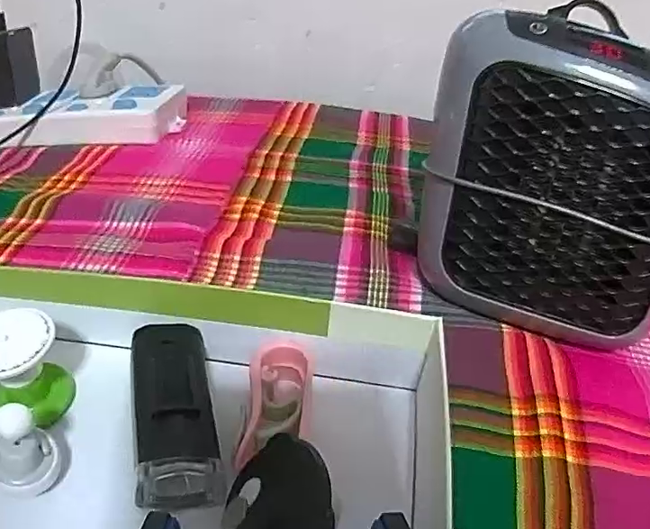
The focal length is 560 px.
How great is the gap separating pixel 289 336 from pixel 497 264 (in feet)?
0.30

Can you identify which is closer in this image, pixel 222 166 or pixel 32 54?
pixel 222 166

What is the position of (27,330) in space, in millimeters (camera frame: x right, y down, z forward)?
(-98, 18, 164)

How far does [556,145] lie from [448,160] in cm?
4.3

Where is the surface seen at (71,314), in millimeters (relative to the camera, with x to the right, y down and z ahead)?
(-96, 16, 196)

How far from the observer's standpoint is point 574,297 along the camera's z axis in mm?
212

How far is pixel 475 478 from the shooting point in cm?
17.1

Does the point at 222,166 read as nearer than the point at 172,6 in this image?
Yes

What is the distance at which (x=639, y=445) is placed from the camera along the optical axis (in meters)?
0.19

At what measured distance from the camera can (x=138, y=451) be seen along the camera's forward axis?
146 mm

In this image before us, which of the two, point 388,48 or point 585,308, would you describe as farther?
point 388,48

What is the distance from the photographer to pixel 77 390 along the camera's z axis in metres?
0.18

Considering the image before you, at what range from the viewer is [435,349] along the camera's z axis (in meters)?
0.17

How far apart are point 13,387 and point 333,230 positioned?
0.18 meters

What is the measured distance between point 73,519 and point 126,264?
137 millimetres

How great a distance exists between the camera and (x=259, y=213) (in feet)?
0.99

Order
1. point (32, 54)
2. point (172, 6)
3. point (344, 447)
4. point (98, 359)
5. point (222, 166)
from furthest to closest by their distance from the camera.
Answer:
point (172, 6) → point (32, 54) → point (222, 166) → point (98, 359) → point (344, 447)

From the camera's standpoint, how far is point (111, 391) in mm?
185

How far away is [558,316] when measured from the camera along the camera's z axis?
0.22 metres

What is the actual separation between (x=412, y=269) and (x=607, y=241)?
0.322 feet

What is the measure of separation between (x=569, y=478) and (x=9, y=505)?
0.19 m

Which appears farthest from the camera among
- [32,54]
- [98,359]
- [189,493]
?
[32,54]

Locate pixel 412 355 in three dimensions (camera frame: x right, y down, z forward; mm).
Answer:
(30, 31, 188)
